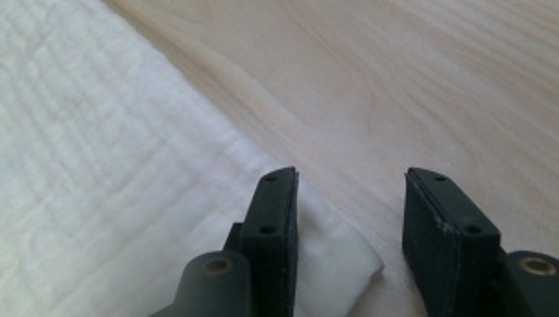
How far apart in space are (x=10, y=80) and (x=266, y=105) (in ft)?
0.362

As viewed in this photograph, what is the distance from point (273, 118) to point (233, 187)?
3.6 cm

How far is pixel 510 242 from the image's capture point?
10.1 centimetres

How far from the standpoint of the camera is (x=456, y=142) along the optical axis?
0.119m

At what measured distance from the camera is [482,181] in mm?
111

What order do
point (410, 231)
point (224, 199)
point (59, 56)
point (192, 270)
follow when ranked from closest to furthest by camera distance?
point (192, 270) → point (410, 231) → point (224, 199) → point (59, 56)

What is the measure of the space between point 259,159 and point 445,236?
69 mm

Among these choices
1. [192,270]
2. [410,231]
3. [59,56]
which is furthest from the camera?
[59,56]

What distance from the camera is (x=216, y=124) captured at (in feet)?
0.448

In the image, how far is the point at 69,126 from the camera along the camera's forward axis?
15.3 centimetres

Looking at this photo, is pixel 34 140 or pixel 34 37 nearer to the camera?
pixel 34 140

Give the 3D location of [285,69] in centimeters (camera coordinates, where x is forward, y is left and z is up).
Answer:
(15.2, -0.2, 3.3)

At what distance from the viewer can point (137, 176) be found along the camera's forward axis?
13.4 cm

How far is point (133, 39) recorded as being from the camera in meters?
0.167

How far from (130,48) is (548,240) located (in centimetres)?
15.8

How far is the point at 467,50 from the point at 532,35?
2.2cm

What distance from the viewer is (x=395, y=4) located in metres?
0.154

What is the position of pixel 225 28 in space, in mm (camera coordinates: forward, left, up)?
(171, 22, 54)

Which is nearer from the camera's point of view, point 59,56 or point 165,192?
point 165,192

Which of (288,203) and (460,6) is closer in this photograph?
(288,203)

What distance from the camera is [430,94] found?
5.11 inches

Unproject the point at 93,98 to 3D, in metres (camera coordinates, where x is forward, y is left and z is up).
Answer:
(0.154, 0.068, 0.022)
